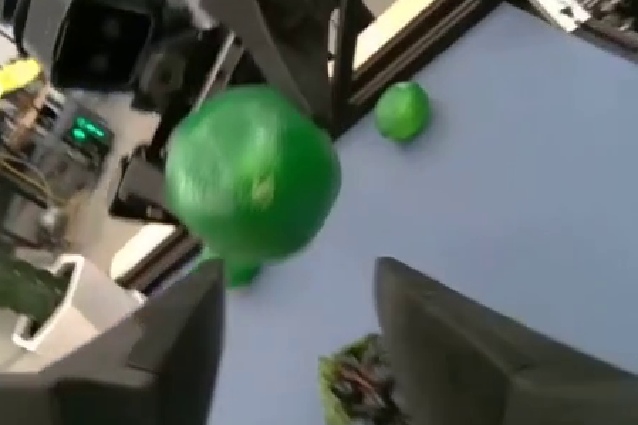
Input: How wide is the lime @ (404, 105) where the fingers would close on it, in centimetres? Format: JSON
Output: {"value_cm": 5.5}
